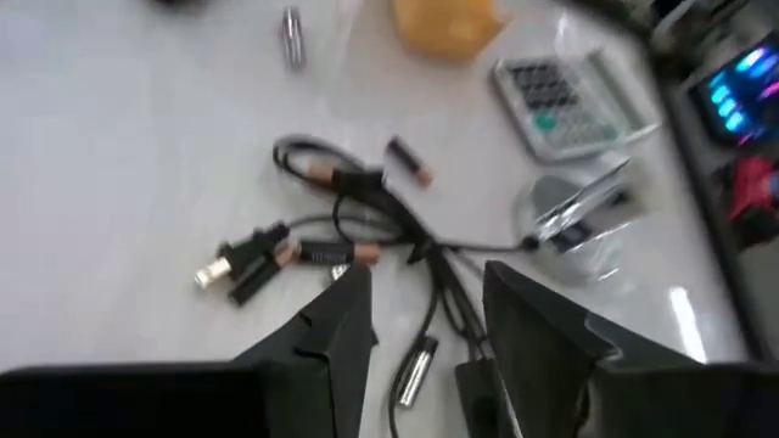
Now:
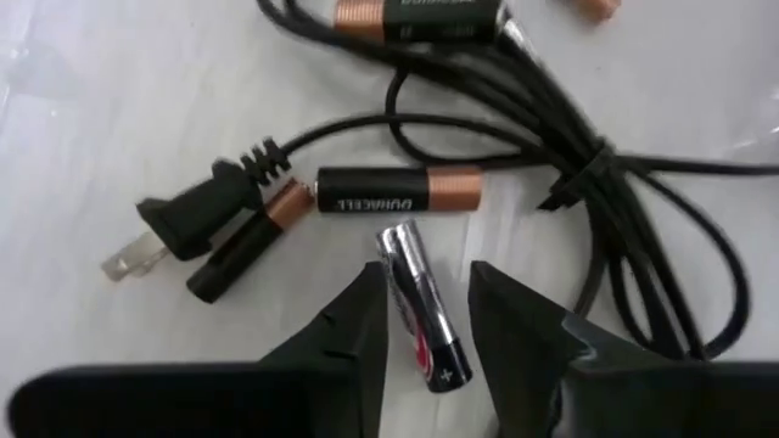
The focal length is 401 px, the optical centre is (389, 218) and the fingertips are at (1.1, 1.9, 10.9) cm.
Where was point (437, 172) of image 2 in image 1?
[358, 244]
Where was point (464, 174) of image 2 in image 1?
[371, 246]
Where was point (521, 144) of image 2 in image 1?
[395, 232]
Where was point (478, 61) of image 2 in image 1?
[375, 194]
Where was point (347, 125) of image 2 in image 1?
[313, 220]
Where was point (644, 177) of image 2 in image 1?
[452, 250]
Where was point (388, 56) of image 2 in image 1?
[334, 187]
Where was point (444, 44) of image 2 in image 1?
[359, 187]
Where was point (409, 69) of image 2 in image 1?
[345, 194]
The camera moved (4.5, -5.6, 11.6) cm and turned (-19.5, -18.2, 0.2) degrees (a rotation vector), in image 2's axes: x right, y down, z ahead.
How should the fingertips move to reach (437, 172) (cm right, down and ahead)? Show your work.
In image 1: (358, 244)
Lens distortion: small
Corrected for the turn = (358, 244) rotated by (19.5, 18.2, -0.2) degrees = (490, 102)
Parallax in y = 102 - 172 = -70 px
Pixels from centre = 102 - 218 = -116 px
Depth = (focal length · move down - pixels from centre · move ahead) / parallax = (401 · (-5.6) - (-116) · 11.6) / (-70) = (-2245.6 - (-1345.6)) / (-70) = -900 / (-70) = 12.9 cm
Right of the camera = (x - centre x) · depth / focal length = (437 - 389) · 12.9 / 401 = 1.5 cm
Down from the camera = (y - centre y) · depth / focal length = (172 - 218) · 12.9 / 401 = -1.5 cm
Offset = (right, down, depth) - fingertips = (1.5, -1.5, 12.9) - (1.1, 1.9, 10.9) = (0.4, -3.4, 2.0) cm
Between the fingers? no
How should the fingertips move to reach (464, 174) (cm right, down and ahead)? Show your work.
In image 1: (371, 246)
Lens distortion: small
Corrected for the turn = (371, 246) rotated by (19.5, 18.2, -0.2) degrees = (504, 104)
Parallax in y = 104 - 174 = -70 px
Pixels from centre = 104 - 218 = -114 px
Depth = (focal length · move down - pixels from centre · move ahead) / parallax = (401 · (-5.6) - (-114) · 11.6) / (-70) = (-2245.6 - (-1322.4)) / (-70) = -923.2 / (-70) = 13.2 cm
Right of the camera = (x - centre x) · depth / focal length = (464 - 389) · 13.2 / 401 = 2.5 cm
Down from the camera = (y - centre y) · depth / focal length = (174 - 218) · 13.2 / 401 = -1.4 cm
Offset = (right, down, depth) - fingertips = (2.5, -1.4, 13.2) - (1.1, 1.9, 10.9) = (1.4, -3.3, 2.3) cm
Between the fingers? no
